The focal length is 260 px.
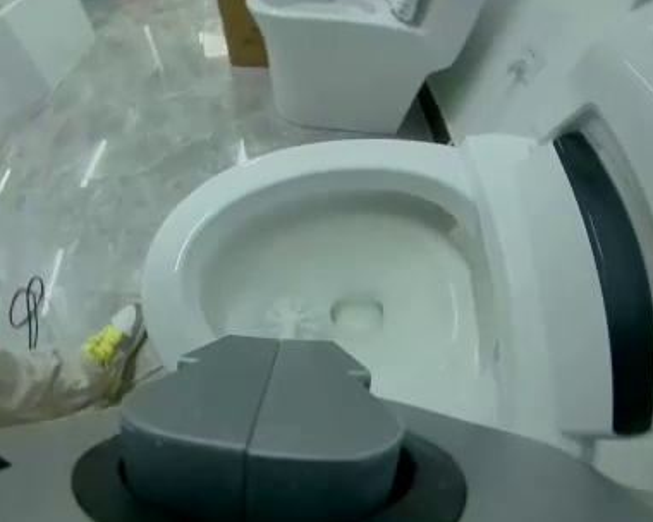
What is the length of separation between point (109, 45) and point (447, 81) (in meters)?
2.001

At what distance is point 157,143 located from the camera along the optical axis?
768mm

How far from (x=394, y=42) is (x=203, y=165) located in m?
0.663

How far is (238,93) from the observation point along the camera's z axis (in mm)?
900

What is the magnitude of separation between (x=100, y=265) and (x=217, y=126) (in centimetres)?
62.9

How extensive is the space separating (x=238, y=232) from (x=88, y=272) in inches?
25.94

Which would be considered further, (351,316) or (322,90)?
(322,90)

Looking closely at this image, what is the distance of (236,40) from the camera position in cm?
85.3

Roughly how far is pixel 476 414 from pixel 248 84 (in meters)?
1.220

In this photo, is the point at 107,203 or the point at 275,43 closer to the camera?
the point at 275,43

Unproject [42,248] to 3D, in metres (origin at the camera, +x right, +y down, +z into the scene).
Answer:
(-0.967, -0.047, 0.569)

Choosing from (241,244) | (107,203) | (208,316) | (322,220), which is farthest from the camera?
(107,203)

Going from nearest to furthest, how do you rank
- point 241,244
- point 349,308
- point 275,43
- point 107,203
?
point 241,244
point 349,308
point 275,43
point 107,203

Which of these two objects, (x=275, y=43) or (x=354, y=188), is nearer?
(x=354, y=188)

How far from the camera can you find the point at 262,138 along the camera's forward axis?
823 mm

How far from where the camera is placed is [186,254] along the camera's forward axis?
0.243 metres

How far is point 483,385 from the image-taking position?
0.910 feet

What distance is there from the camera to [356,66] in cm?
62.9

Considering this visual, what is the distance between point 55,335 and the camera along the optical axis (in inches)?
19.57

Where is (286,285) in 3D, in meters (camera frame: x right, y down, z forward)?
(-0.062, 0.039, 0.399)

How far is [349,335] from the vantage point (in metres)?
0.478

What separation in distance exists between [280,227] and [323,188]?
0.275 feet

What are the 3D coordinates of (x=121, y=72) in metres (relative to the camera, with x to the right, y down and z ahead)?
(-1.028, -1.021, 0.916)
